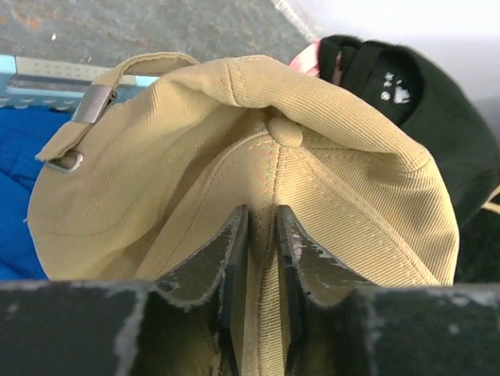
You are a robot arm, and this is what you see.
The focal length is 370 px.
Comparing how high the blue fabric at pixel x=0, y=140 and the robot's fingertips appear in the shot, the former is higher.
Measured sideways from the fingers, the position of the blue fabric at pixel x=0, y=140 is 7.3 inches to the left.
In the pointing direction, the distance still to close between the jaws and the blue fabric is 3.9 inches.
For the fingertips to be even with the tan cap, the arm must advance 1.3 inches.
